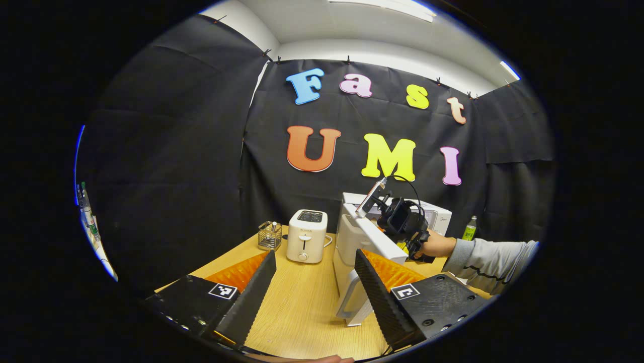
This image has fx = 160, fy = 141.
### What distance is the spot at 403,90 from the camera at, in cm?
83.4 centimeters.

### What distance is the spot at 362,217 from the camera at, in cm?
33.1 centimeters.

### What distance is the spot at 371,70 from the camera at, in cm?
84.7 centimeters.

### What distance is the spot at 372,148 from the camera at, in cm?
86.1 centimeters.

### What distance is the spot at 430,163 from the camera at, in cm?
80.9 centimeters.

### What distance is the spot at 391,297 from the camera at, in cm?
6.2 centimeters.

